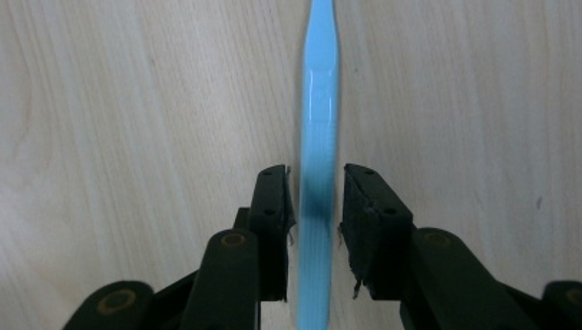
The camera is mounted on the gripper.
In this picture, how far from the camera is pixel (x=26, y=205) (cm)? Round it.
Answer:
About 13 cm.
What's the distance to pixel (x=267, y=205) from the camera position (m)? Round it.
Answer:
It's about 0.08 m away.
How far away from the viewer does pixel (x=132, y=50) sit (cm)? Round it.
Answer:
Estimated at 12 cm.
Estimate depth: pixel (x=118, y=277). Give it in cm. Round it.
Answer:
It's about 13 cm away.
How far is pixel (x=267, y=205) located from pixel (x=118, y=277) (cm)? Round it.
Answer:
I'd say 9 cm.
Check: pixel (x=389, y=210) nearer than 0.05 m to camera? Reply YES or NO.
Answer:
NO
